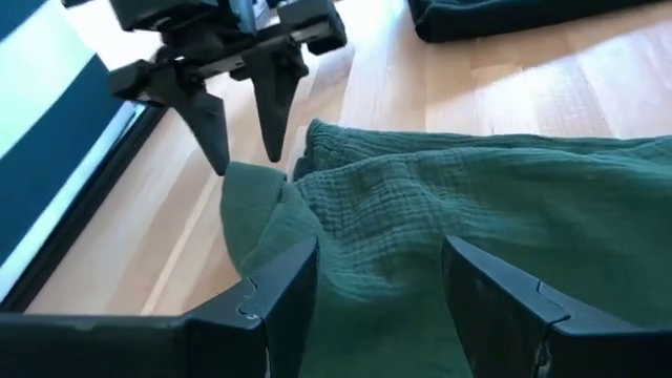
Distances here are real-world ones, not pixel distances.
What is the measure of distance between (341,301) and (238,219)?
9.4cm

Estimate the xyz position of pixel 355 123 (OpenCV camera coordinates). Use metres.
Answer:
(0.017, -0.072, 0.356)

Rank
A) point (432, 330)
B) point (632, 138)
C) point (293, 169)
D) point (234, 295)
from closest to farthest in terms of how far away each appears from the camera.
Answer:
point (234, 295) → point (432, 330) → point (632, 138) → point (293, 169)

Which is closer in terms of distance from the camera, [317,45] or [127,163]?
[317,45]

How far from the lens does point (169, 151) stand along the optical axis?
1.432ft

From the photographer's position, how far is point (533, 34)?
35.8 centimetres

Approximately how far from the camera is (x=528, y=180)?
0.230 m

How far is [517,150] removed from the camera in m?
0.242

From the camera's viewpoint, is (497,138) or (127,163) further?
(127,163)

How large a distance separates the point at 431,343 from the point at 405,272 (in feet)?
0.137

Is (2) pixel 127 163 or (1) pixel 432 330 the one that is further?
(2) pixel 127 163

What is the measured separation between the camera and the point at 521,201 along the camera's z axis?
0.225 meters

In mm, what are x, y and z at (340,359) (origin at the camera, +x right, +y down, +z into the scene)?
(1, 97, 197)

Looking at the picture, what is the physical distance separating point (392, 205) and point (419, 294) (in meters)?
0.064

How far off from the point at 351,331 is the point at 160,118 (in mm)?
449

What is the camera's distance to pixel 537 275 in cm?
20.2

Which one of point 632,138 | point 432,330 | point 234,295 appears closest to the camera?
point 234,295

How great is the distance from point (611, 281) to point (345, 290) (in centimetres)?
14.8

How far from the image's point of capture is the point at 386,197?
0.245 m

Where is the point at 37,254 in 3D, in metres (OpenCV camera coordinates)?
(-0.319, 0.066, 0.355)

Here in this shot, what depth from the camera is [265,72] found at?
23.0 cm

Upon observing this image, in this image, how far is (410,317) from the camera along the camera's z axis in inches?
7.74

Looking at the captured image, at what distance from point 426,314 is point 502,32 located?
33.2 cm
